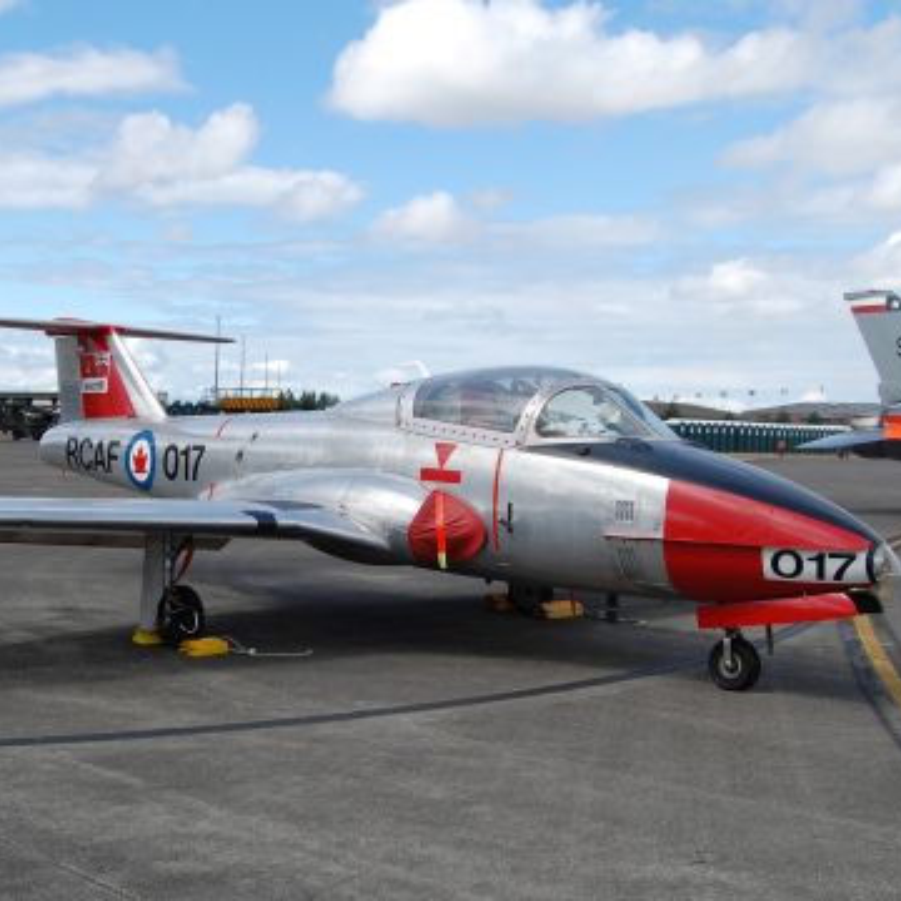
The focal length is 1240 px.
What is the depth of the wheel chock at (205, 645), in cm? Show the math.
Edge pixels: (179, 647), (231, 646)
Physical size ≈ 41.2 cm
Size in the image = √((231 − 179)² + (647 − 646)²) = 52 px
Distance = focal length × physical size / size in the image = 1240 × 41.2 / 52 = 982.5 cm
